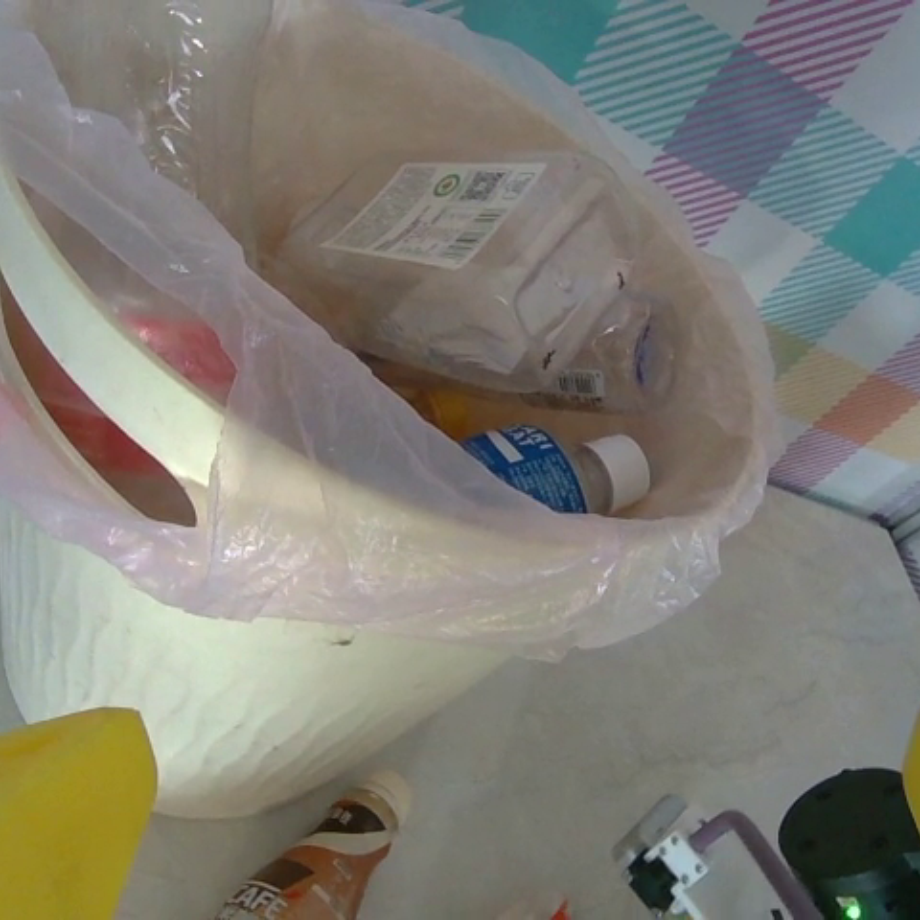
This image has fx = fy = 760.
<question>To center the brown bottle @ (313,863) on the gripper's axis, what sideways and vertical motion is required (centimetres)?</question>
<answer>9.7cm left, then 24.5cm down</answer>
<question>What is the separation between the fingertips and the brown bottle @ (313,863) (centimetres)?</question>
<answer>30.9cm</answer>
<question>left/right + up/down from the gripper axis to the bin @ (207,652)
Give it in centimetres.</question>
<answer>9.6cm left, then 8.0cm down</answer>
